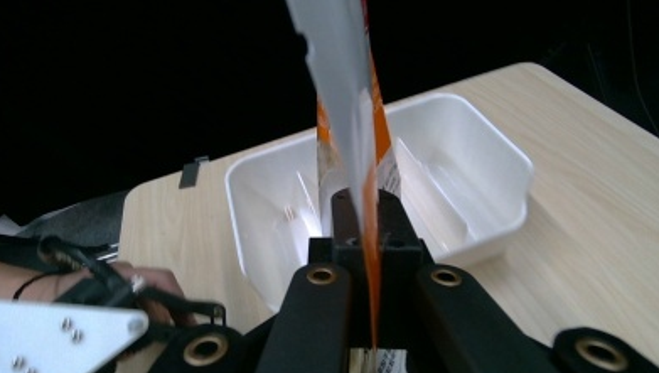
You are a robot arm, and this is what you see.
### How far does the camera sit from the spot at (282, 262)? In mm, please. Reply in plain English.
The distance between the lens and the spot at (282, 262) is 358 mm.

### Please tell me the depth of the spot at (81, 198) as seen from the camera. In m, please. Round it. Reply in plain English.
Measured from the camera, the spot at (81, 198) is 1.20 m away.

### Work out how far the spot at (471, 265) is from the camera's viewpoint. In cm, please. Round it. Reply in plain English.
From where the picture was taken, the spot at (471, 265) is about 33 cm away.

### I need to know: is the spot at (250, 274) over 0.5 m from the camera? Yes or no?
No

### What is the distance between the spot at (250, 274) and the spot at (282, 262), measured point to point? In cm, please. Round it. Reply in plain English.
The 3D distance between the spot at (250, 274) and the spot at (282, 262) comes to 9 cm.

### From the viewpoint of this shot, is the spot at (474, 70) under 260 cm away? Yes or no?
Yes

